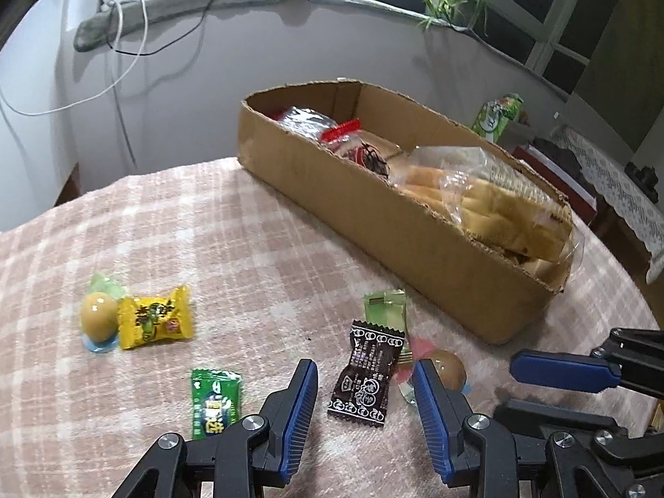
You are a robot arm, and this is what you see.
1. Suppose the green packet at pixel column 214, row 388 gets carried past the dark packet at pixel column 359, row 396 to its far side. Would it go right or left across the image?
right
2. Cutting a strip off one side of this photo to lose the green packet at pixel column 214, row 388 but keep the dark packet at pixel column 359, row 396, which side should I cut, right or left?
left
